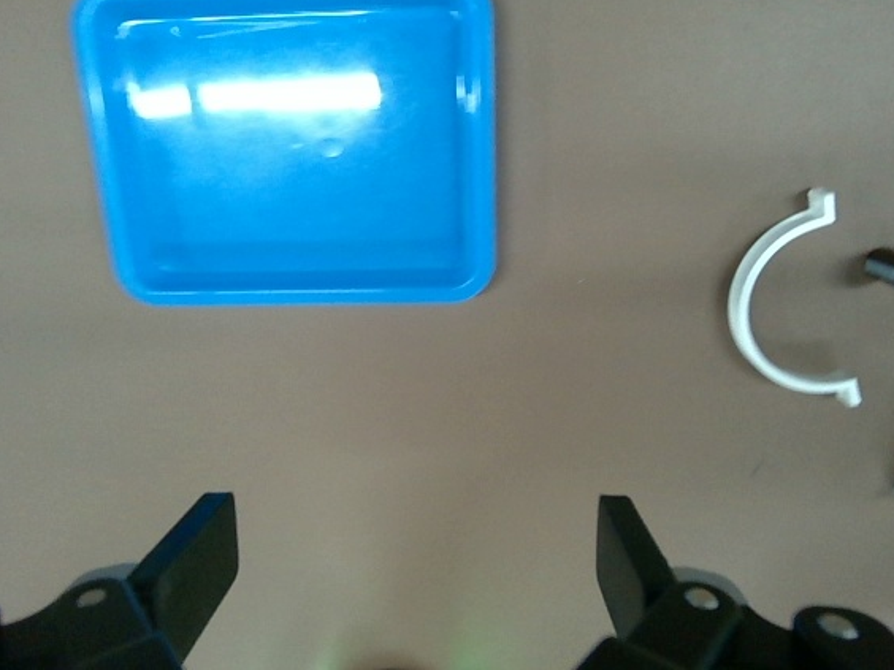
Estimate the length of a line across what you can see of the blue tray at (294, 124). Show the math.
Actual size ≈ 33.2 cm
Edge pixels: (92, 142), (493, 133)
Size in pixels = √((493 - 92)² + (142 - 133)²) = 401 px
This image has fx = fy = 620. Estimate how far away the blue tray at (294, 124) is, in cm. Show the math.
Depth = focal length · actual size / size in pixels = 620 · 33.2 / 401 = 51.3 cm
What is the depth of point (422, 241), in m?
0.543
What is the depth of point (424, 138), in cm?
52.0
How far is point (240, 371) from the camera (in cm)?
58.5
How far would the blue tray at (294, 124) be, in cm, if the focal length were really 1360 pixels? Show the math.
Depth = focal length · actual size / size in pixels = 1360 · 33.2 / 401 = 112.6 cm
